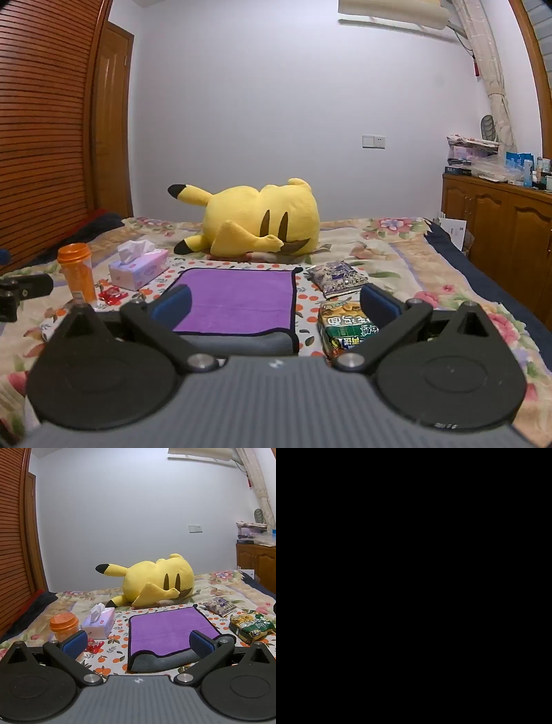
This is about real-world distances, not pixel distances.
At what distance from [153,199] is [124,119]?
772 mm

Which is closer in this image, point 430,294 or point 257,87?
point 430,294

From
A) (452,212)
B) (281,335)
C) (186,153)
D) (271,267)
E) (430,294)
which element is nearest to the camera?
(281,335)

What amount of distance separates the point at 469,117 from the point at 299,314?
215.6 cm

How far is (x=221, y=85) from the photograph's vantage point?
1.720 metres

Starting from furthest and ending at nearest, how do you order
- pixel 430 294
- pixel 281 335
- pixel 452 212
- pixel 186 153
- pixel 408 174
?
pixel 186 153
pixel 408 174
pixel 452 212
pixel 430 294
pixel 281 335

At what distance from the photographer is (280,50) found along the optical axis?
1.608m

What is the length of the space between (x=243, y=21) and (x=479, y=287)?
2.255 m

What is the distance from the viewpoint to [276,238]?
29.81 inches

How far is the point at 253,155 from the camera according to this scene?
1.839 m

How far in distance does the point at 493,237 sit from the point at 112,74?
2930mm

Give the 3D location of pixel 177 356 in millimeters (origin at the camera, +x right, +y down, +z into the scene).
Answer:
(-26, 34, 58)

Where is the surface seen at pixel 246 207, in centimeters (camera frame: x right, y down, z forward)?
(-9.7, -6.1, 80.6)

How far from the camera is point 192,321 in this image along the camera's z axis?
43.4 cm

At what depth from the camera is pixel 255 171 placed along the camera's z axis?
1866 mm

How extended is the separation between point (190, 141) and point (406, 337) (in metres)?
2.055

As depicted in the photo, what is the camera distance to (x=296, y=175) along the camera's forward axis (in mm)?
1840

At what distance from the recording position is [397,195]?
5.861 feet

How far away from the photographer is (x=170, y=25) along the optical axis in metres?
1.596

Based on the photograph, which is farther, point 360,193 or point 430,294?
point 360,193

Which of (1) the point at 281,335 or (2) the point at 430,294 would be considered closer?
(1) the point at 281,335

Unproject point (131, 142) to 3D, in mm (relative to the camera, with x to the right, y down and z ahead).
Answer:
(-1284, -743, 1903)

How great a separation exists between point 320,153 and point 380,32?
1.180 metres
